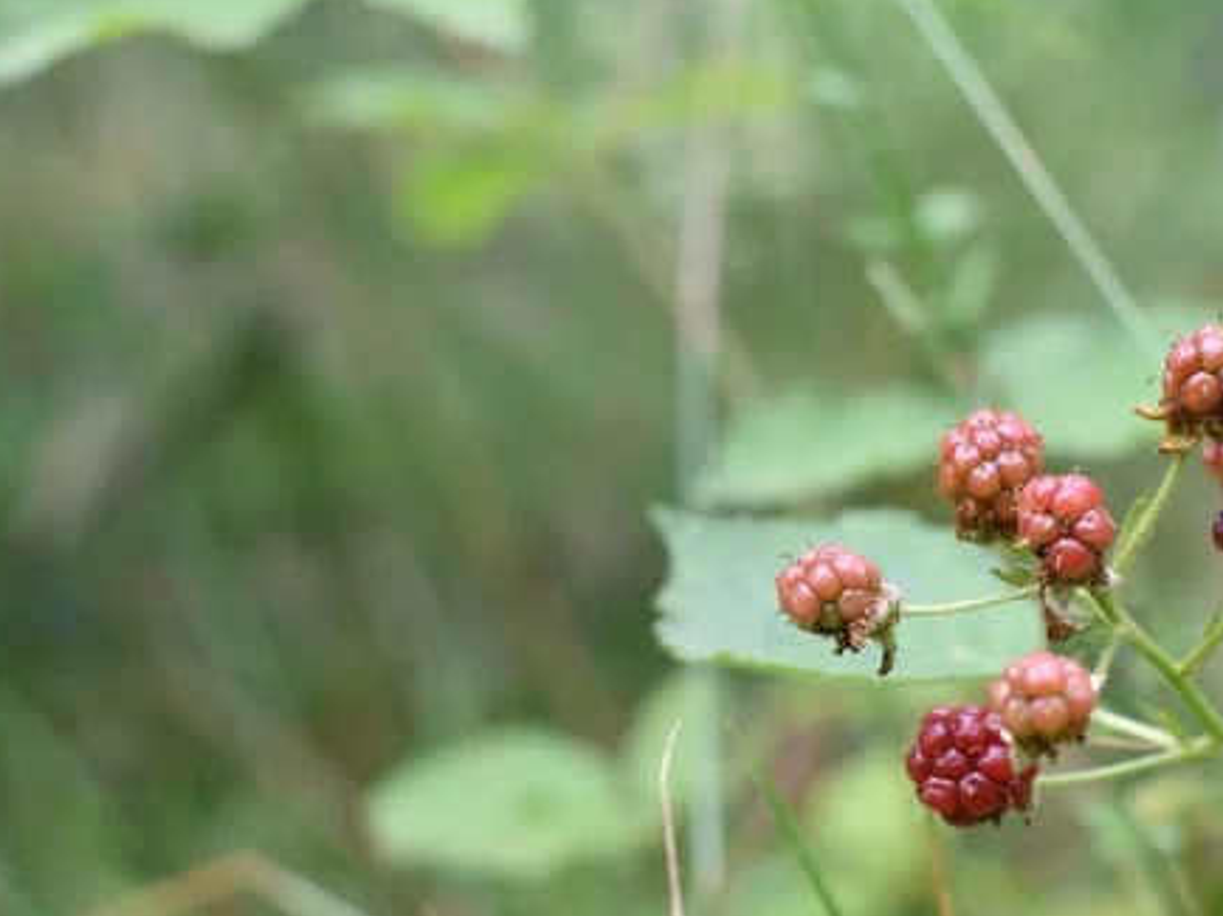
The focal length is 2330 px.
Prompt: For my depth test, please say which of the pink blackberry at (987,472) and the green leaf at (767,641) is the farther object. Return JSON.
Response: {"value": "green leaf"}

Prompt: From this vantage point, how far off is the unripe red blackberry at (967,768) in inches? Return JSON.
Response: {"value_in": 9.3}

Prompt: Work out how far the spot at pixel (711,570) is from the camera's viewpoint. Report lengths in inches. Return JSON.
Response: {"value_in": 11.5}

Prompt: Guess how far the spot at pixel (505,7) is from the lens. Report lengths in inches. Return JSON.
Response: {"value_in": 15.8}

Prompt: distance camera the spot at pixel (1032,694)
Report lengths in inches. Return JSON.
Response: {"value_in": 8.8}

